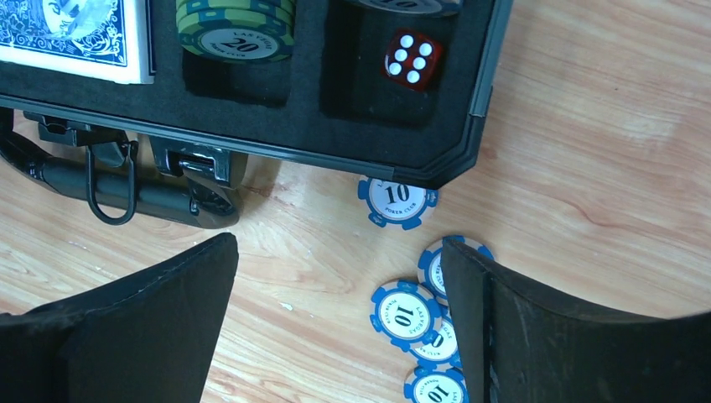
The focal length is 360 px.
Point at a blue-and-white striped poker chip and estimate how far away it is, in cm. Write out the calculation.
Pixel: (401, 203)
Edges: (360, 199), (428, 212)
Apparent size = sqrt((428 - 360)**2 + (212 - 199)**2) = 69 px
True size ~ 3.5 cm
Distance = focal length * true size / apparent size = 360 * 3.5 / 69 = 18.3 cm
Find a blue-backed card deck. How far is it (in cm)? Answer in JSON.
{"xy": [110, 56], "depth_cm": 12.6}
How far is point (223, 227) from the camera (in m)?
0.19
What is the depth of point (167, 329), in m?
0.09
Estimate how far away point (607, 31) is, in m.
0.15
